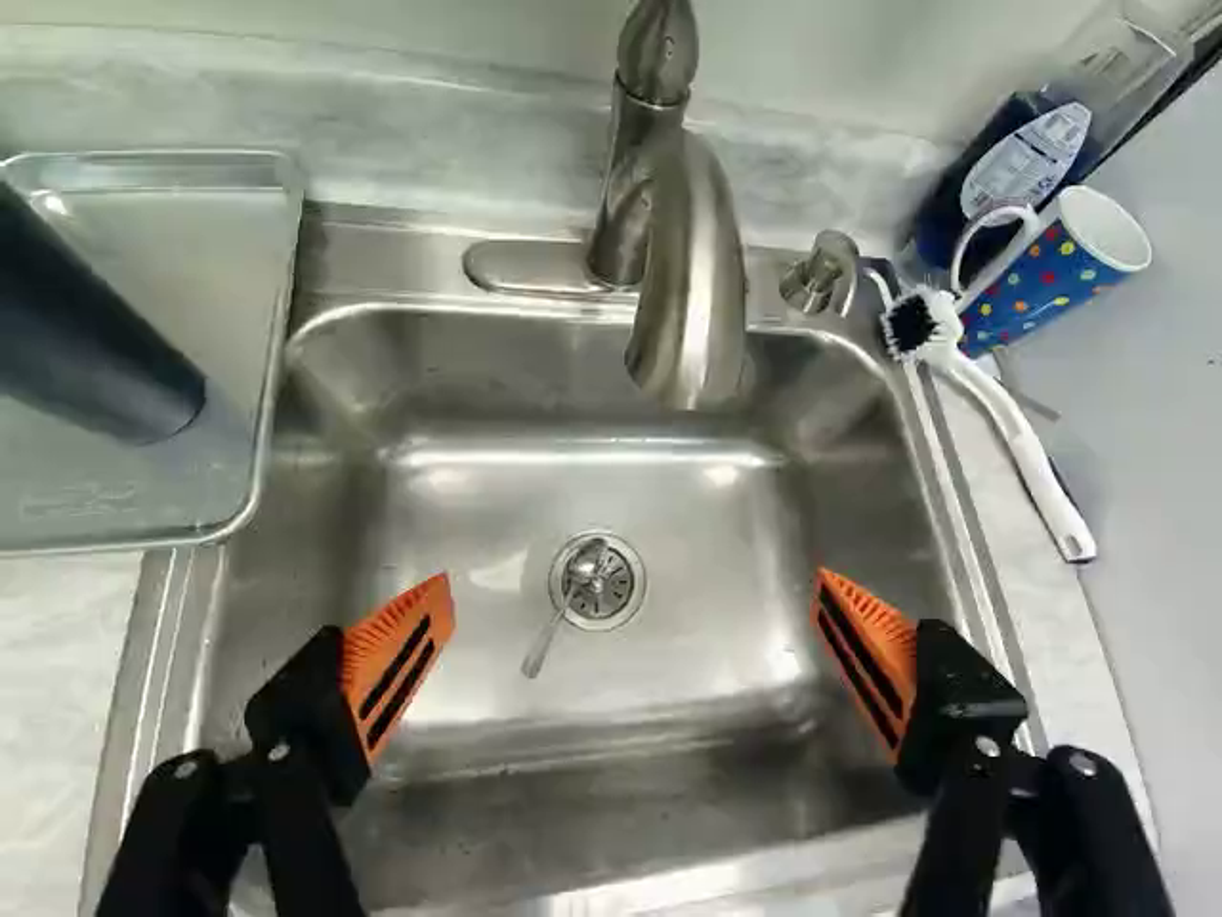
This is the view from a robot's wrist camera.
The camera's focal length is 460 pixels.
If I tell someone to run a cable straight from the camera to one object, which needs more cable, the drain or the blue dotted cup? Answer in JSON.
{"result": "the drain"}
If fog creeps into the image from the top edge, which of the drain or the faucet is swallowed first? Answer in JSON.
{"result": "the faucet"}
Suppose the metal tray located at (184, 230) gets bumped leftward in the photo. Does that move it toward the centre? Answer in JSON.
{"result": "no"}
If the faucet were packed so it is in the same image column as the blue dotted cup, would that mean pushing it left? Answer in JSON.
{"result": "no"}
In a top-bottom mirrored copy of this photo, which side shows the blue dotted cup, right or left? Answer in JSON.
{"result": "right"}
Subtracting the camera distance of the faucet from that of the drain, is the result negative or positive? Answer in JSON.
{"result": "positive"}
